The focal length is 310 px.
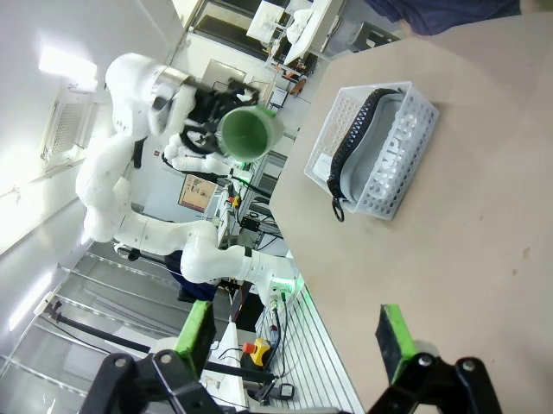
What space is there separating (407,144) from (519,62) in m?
0.209

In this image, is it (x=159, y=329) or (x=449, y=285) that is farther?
(x=159, y=329)

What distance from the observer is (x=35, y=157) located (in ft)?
6.572

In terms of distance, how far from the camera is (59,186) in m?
2.568

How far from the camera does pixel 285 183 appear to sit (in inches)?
41.33

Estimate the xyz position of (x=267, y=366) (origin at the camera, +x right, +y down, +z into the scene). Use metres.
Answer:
(-0.033, 0.524, 0.974)

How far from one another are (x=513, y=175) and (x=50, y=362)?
350.2cm

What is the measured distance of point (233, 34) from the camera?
505.4cm

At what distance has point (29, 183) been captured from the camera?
2.008 metres

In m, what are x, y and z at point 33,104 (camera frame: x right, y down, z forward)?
(-1.828, -0.815, 1.726)

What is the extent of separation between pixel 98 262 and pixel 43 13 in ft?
10.133

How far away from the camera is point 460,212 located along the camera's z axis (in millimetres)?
332

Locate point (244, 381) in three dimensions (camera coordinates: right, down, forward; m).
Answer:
(-0.110, 0.564, 0.936)

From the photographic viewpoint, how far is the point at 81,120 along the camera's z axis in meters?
2.609

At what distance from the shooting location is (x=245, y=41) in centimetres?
510.9

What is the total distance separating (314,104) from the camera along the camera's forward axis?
99.3 cm

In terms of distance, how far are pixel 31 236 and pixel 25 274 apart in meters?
0.384

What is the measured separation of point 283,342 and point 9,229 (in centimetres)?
236.2

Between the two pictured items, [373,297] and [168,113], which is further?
[168,113]

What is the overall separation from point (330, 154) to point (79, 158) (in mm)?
3228

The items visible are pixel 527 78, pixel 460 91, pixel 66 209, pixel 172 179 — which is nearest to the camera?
pixel 527 78

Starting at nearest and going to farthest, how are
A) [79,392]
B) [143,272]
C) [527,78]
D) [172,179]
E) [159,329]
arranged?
1. [527,78]
2. [79,392]
3. [159,329]
4. [143,272]
5. [172,179]

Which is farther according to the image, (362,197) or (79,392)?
(79,392)
